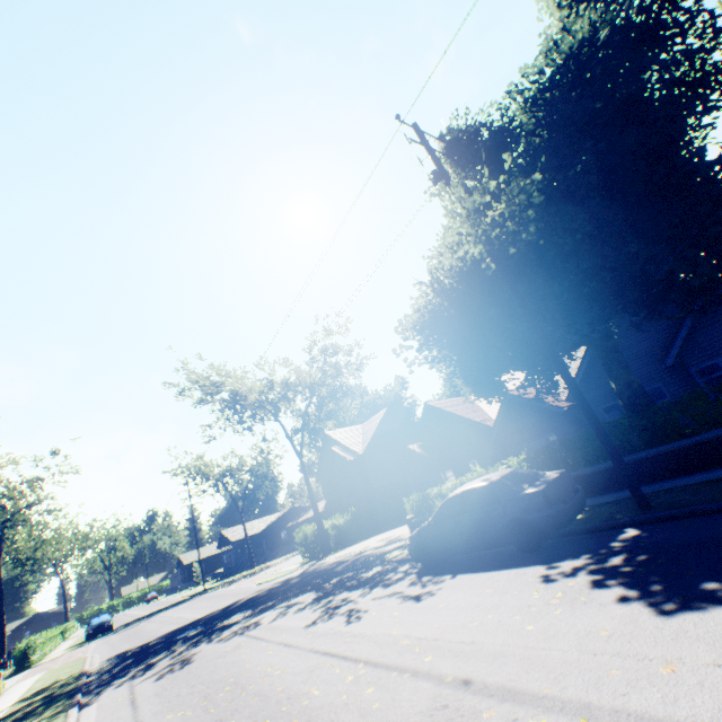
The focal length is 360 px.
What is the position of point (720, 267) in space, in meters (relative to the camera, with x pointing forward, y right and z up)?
(8.48, 8.44, 2.19)

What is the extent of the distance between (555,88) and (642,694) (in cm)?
1259

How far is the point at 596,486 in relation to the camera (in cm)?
1053

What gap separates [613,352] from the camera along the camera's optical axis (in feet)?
40.7

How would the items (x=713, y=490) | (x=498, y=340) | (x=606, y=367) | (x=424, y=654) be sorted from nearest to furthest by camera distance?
(x=424, y=654)
(x=713, y=490)
(x=498, y=340)
(x=606, y=367)

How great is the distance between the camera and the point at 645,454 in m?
9.53

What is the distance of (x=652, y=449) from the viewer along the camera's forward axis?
949cm

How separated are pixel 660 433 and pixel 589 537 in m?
5.04

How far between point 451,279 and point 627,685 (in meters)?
12.4

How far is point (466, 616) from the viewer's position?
219 inches

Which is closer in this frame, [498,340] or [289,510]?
[498,340]

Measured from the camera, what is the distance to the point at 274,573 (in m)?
26.0

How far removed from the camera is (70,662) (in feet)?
61.6

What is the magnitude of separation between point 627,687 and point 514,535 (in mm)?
5353

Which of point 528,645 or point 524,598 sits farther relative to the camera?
point 524,598

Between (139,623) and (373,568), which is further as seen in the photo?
(139,623)

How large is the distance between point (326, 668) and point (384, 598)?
3.15 metres

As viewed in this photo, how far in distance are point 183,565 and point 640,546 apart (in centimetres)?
9383

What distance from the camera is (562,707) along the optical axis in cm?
295

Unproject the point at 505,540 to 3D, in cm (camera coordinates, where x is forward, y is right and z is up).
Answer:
(816, 328, -407)

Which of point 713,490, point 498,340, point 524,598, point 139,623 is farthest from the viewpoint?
point 139,623

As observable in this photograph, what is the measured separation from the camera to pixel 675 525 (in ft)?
20.1

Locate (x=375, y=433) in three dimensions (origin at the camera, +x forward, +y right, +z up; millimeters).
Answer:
(38031, 1486, -7666)
